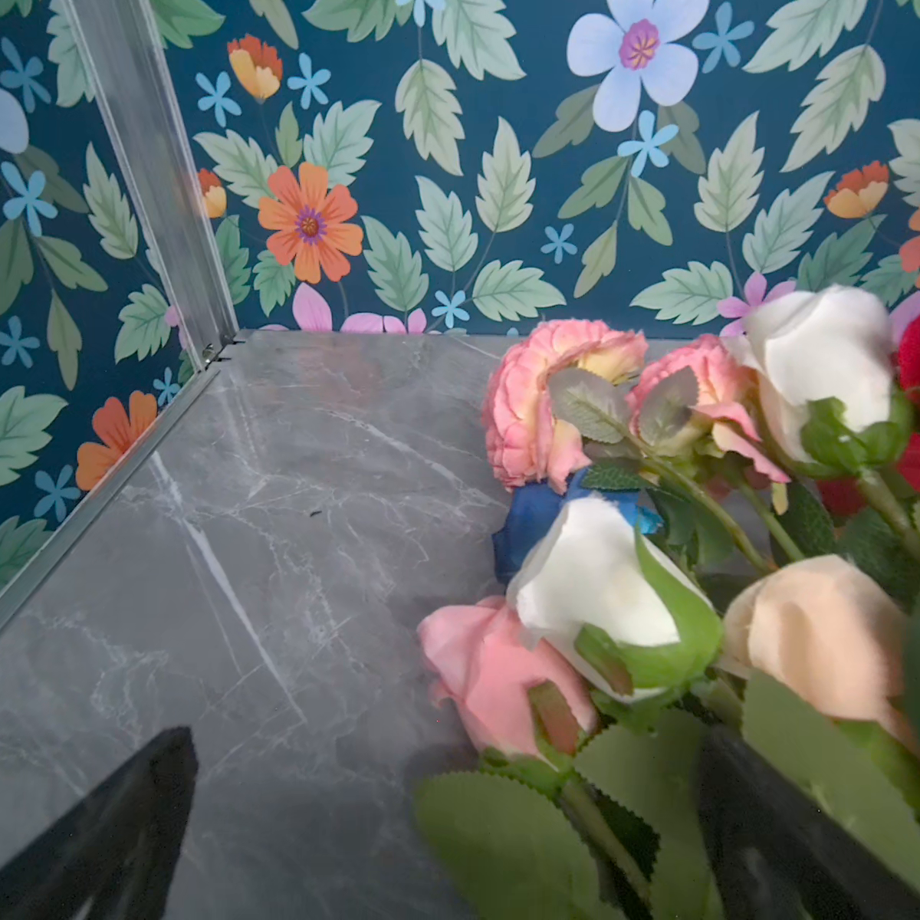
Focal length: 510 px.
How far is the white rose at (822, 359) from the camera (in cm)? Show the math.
Actual size ≈ 4.8 cm
Edge pixels: (790, 294), (859, 432)
Size in the image = √((859 - 790)² + (432 - 294)²) = 154 px
Depth = focal length × actual size / size in the image = 510 × 4.8 / 154 = 15.9 cm
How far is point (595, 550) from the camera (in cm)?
14.9
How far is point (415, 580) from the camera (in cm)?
24.1
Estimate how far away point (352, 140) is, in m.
0.39
